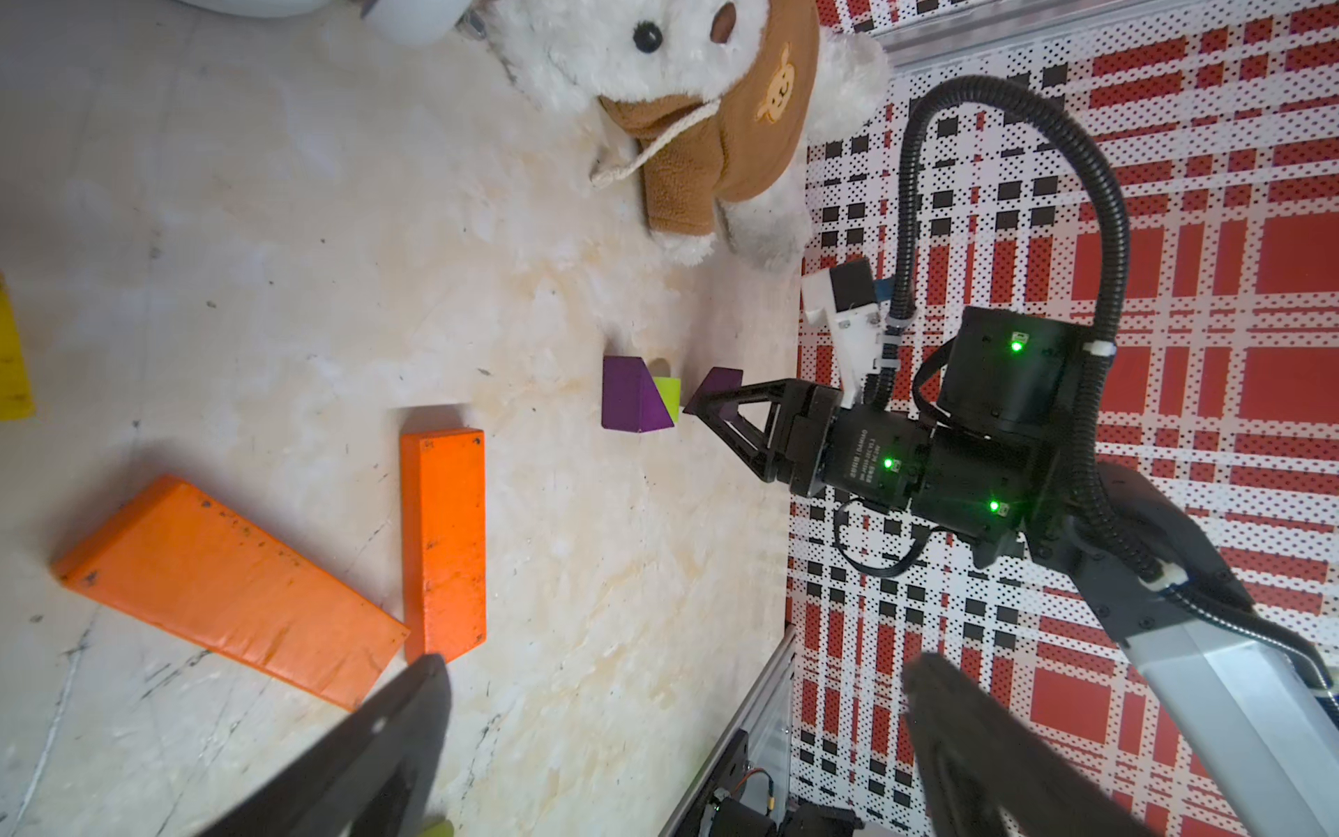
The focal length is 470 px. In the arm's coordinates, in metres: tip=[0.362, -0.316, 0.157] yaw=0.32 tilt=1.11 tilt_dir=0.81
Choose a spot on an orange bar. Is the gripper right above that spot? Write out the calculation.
Orange bar: at (178, 562)
Spot straight below the gripper: (343, 571)
Offset right in the picture ~ -0.039 m
Offset up in the picture ~ 0.014 m
Picture right, in the arm's axes = (cos(yaw), sin(yaw)) = (cos(0.32), sin(0.32)) = (0.949, 0.315)
Picture up, in the arm's axes = (-sin(yaw), cos(yaw)) = (-0.315, 0.949)
Move = offset right * picture right + offset up * picture up = -0.039 * (0.949, 0.315) + 0.014 * (-0.315, 0.949) = (-0.041, 0.001) m
Goal = tip + move = (0.362, -0.316) + (-0.041, 0.001) = (0.321, -0.315) m
Distance to move = sqrt((-0.041)**2 + 0.001**2) = 0.041 m
Lined up (within 0.02 m)? 0.041 >= 0.02, so no
